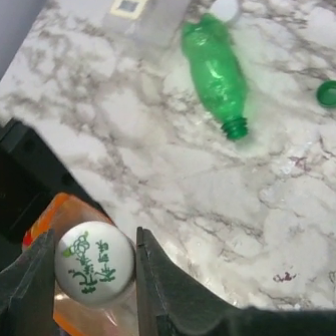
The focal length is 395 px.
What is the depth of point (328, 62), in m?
0.459
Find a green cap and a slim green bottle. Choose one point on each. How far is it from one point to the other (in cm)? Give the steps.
Green cap: at (331, 94), depth ≈ 44.5 cm
Slim green bottle: at (217, 74), depth ≈ 46.9 cm
Difference across the image ≈ 12.9 cm
Depth difference = 46.9 - 44.5 = 2.4 cm
Straight-line distance = sqrt(difference across the image^2 + depth difference^2) = sqrt(12.9^2 + 2.4^2) = 13.1 cm
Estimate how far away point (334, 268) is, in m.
0.428
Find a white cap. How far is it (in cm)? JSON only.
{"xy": [93, 261], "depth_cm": 13.3}
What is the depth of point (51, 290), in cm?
10.3
